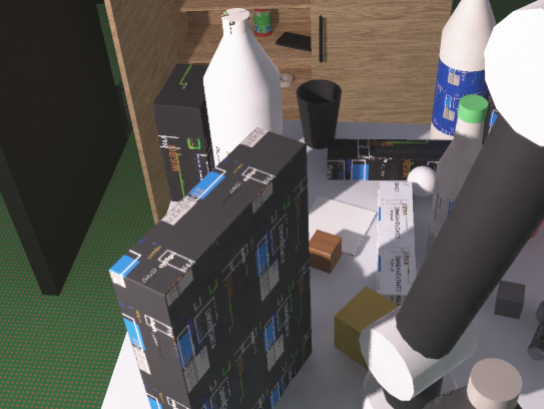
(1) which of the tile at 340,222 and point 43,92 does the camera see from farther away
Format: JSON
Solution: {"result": "point 43,92"}
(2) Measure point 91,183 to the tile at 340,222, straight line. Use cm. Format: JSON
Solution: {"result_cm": 145.0}
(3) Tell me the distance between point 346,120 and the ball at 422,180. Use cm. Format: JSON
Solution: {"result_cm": 143.2}
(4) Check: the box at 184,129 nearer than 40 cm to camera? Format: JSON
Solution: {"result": false}
